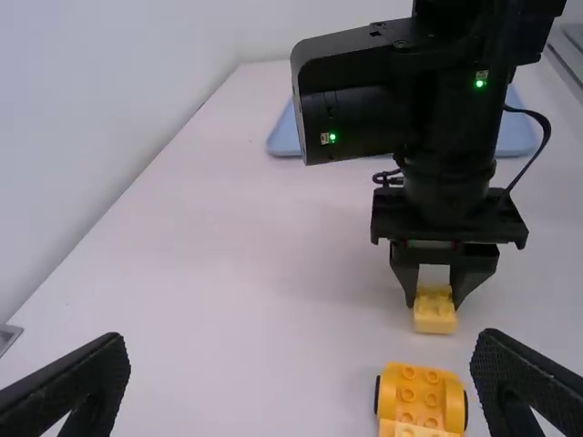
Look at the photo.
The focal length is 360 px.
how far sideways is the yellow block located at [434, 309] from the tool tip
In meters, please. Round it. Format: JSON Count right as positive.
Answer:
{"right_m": 0.11}
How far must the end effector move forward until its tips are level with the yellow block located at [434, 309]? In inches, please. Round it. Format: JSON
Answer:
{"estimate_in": 6}
